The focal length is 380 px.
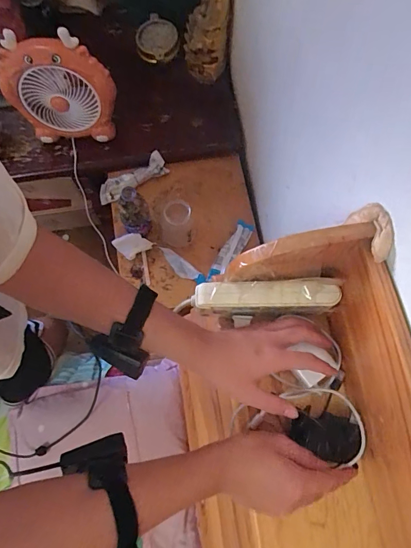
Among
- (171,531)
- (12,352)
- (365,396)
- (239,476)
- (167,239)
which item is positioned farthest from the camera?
(167,239)

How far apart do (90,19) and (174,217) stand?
65.1 centimetres

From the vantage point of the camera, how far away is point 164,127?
3.422 feet

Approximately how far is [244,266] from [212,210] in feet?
1.947

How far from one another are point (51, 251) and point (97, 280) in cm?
5.5

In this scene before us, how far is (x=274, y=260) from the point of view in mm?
418

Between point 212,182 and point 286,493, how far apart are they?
0.797 m

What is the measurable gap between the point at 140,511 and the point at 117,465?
48 millimetres

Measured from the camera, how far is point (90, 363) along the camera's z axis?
3.030 feet

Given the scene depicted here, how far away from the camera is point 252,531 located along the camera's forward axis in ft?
1.551

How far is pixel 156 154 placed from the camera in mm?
1000

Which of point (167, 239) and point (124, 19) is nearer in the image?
point (167, 239)

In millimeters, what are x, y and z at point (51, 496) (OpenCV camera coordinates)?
(-136, 197, 329)

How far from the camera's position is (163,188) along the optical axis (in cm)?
101.4

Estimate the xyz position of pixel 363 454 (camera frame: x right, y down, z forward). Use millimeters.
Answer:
(187, 213, 452)

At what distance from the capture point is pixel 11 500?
1.035ft

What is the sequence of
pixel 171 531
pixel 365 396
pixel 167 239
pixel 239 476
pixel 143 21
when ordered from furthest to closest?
pixel 143 21, pixel 167 239, pixel 171 531, pixel 365 396, pixel 239 476

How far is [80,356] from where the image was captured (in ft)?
3.179

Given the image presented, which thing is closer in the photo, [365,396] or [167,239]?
[365,396]

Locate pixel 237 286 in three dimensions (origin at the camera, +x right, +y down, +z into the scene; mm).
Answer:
(38, 15, 465)

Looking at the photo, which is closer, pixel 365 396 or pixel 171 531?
pixel 365 396

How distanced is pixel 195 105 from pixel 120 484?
955 mm

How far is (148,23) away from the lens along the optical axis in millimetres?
1020
